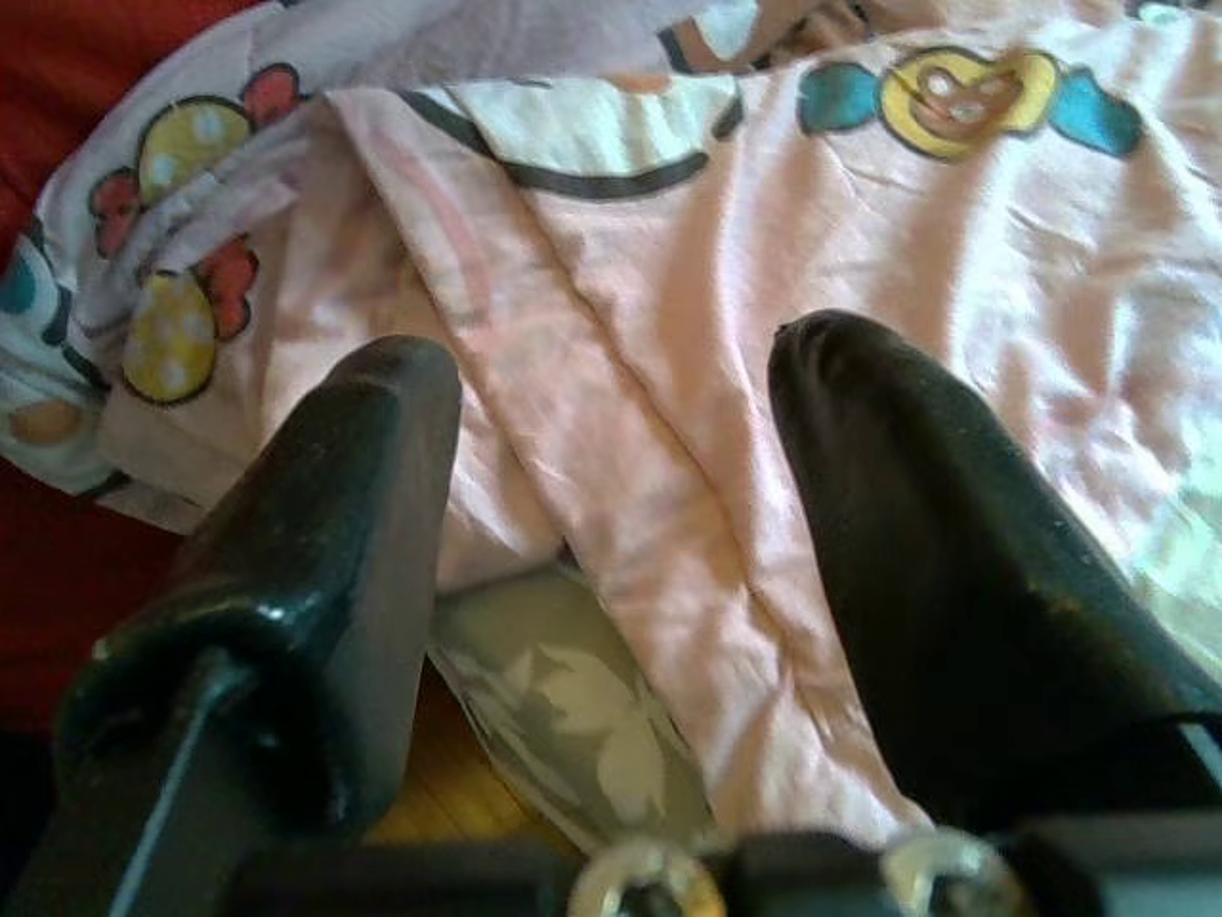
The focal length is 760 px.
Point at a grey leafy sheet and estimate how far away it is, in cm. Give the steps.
Location: (573, 715)
Edges: (487, 584), (636, 832)
Span in the image = sqrt((636 - 487)**2 + (832 - 584)**2) = 289 px
True span ~ 11.4 cm
Depth = focal length * true span / span in the image = 760 * 11.4 / 289 = 30.0 cm
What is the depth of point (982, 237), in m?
0.29
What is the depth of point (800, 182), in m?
0.31
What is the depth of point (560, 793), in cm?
36.2
